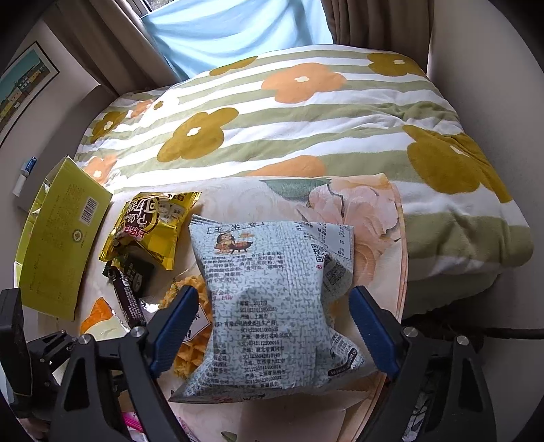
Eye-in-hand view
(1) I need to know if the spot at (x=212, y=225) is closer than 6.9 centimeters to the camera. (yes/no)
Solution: No.
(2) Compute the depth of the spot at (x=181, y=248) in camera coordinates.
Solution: I'd say 19.7 centimeters.
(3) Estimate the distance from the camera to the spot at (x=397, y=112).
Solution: 41.2 centimeters, roughly.
